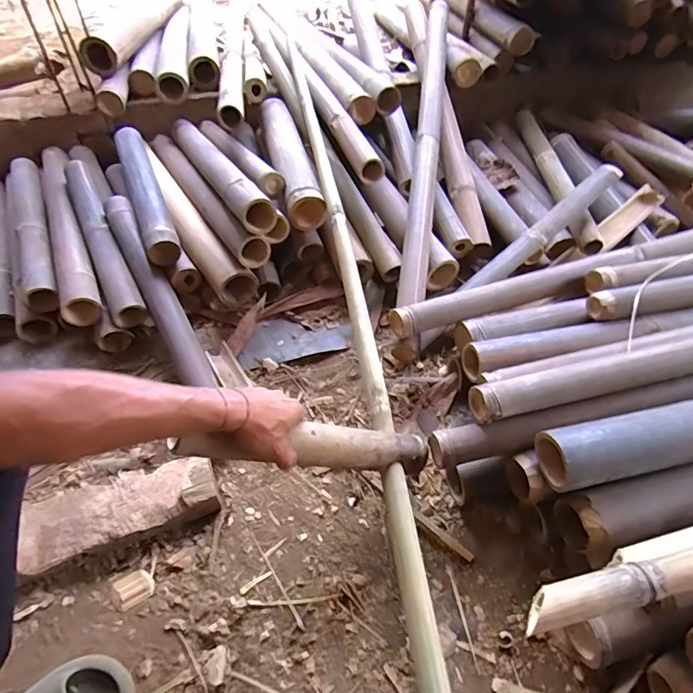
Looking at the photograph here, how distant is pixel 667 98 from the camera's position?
146.2 centimetres

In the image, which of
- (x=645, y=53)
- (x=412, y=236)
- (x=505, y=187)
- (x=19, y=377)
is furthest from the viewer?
(x=645, y=53)

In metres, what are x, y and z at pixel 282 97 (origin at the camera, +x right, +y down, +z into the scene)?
(-0.171, -0.663, 1.222)

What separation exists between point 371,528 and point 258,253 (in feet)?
1.695

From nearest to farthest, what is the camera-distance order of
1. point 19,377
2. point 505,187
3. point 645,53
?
point 19,377 < point 505,187 < point 645,53

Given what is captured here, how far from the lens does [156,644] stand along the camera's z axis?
1.925ft

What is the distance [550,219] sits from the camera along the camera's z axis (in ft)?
3.187

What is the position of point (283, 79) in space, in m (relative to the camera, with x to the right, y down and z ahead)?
(-0.173, -0.736, 1.266)

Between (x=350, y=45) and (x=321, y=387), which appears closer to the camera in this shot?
(x=321, y=387)

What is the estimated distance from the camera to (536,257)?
3.269ft

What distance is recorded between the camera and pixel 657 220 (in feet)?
3.543

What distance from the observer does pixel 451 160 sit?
108.4 centimetres

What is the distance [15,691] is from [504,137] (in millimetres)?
1578

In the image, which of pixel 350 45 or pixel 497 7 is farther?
pixel 350 45

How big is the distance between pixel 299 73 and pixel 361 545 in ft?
3.695

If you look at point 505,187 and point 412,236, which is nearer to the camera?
point 412,236

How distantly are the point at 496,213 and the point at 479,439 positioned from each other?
2.088 ft

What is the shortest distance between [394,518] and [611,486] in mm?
274

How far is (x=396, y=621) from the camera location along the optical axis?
59.8 cm

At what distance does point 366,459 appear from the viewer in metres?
0.607

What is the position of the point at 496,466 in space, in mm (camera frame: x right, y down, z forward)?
(218, 175, 668)

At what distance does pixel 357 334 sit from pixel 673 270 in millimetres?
584

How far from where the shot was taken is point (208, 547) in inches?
26.05
